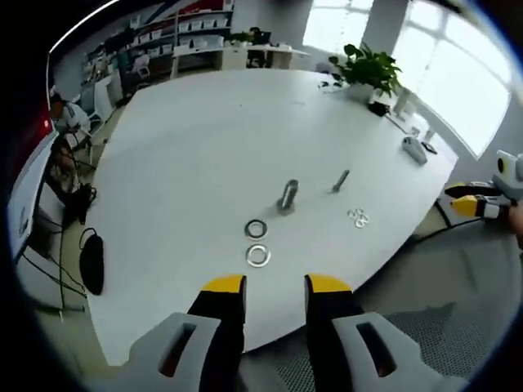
Euclidean distance the point at x=241, y=131 to the white table at pixel x=204, y=138	9.7 centimetres
the point at x=147, y=316 depth from viewpoint	16.1 centimetres
less depth (the point at x=242, y=104 vs the white table at pixel x=204, y=138)	the white table at pixel x=204, y=138
